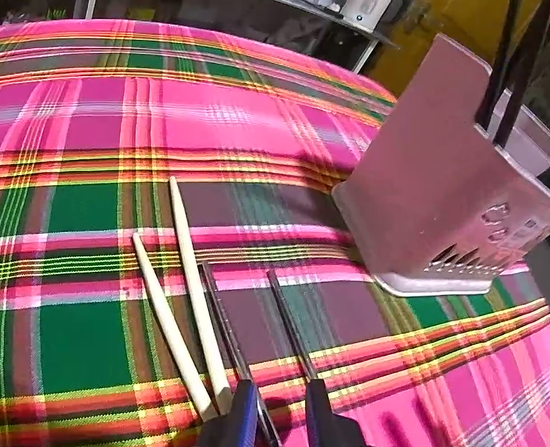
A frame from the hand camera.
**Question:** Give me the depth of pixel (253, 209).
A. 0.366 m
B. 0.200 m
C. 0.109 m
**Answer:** B. 0.200 m

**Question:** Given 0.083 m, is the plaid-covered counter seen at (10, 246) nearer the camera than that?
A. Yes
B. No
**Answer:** B. No

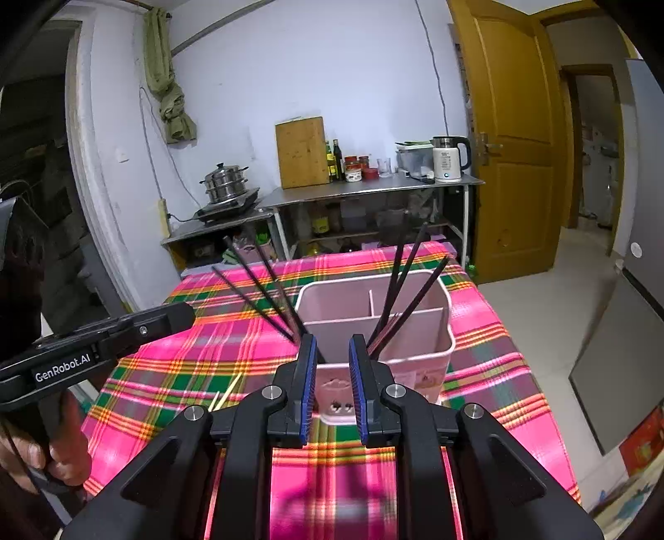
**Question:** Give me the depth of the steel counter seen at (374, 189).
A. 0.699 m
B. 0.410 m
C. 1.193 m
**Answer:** C. 1.193 m

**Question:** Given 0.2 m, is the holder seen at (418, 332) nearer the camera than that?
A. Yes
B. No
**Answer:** B. No

